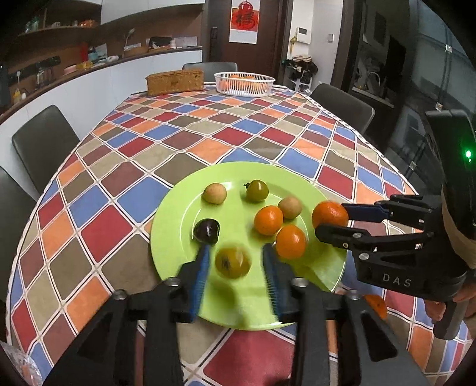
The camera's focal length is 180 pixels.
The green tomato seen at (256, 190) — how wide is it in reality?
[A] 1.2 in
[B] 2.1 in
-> [A] 1.2 in
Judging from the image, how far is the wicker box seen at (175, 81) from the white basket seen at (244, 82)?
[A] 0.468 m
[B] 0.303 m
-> [B] 0.303 m
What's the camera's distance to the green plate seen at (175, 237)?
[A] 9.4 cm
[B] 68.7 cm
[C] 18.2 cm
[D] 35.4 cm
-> [C] 18.2 cm
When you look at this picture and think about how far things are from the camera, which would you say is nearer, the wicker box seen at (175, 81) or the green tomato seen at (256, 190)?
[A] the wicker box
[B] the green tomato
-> [B] the green tomato
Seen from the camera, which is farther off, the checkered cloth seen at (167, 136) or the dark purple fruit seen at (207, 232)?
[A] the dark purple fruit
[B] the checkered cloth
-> [B] the checkered cloth
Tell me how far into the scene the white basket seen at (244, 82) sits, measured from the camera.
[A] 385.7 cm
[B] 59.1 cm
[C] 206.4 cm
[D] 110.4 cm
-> [B] 59.1 cm
